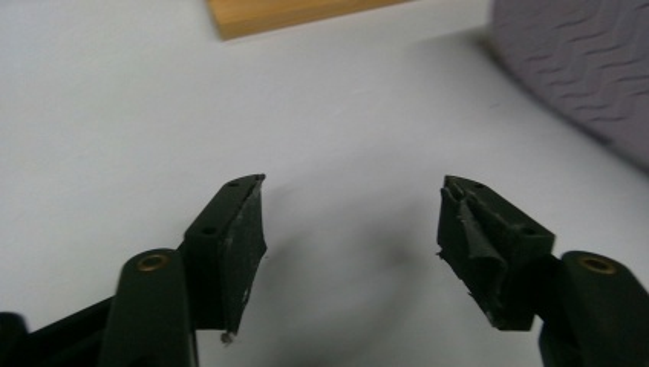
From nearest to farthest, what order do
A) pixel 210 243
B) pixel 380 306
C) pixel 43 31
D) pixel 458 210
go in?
1. pixel 210 243
2. pixel 458 210
3. pixel 380 306
4. pixel 43 31

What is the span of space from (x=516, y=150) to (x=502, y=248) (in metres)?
0.090

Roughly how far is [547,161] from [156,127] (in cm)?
16.6

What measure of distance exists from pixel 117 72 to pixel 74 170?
0.054 meters

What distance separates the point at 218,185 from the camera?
0.125 m

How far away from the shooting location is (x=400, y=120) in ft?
0.486

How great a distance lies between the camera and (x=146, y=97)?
145 mm

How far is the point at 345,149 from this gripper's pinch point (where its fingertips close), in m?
0.033

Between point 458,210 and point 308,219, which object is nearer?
point 458,210

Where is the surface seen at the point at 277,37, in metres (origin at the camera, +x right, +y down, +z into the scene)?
(-0.024, -0.076, 0.173)

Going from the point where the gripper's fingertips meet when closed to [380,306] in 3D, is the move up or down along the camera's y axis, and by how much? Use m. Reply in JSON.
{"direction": "down", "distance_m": 0.033}

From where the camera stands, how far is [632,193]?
0.135 metres

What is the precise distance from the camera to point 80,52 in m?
0.157

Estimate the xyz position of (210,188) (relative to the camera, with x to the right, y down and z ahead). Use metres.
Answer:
(-0.042, 0.002, 0.124)

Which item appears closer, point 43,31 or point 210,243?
point 210,243

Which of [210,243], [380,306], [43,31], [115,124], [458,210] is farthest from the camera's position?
[43,31]

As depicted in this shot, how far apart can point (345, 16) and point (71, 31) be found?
0.464ft

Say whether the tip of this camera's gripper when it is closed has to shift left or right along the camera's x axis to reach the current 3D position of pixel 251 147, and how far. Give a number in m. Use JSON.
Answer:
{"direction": "left", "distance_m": 0.040}

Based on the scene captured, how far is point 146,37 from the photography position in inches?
6.54

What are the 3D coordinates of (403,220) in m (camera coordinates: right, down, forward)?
(0.030, 0.014, 0.123)

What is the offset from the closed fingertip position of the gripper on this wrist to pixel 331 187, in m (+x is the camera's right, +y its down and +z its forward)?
(-0.007, -0.005, 0.016)

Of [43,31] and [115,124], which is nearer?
[115,124]

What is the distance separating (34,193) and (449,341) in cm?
15.0

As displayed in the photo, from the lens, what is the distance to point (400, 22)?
18.7 centimetres

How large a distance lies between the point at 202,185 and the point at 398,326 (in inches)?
3.32

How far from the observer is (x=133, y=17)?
6.83 inches

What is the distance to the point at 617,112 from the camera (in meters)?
0.130
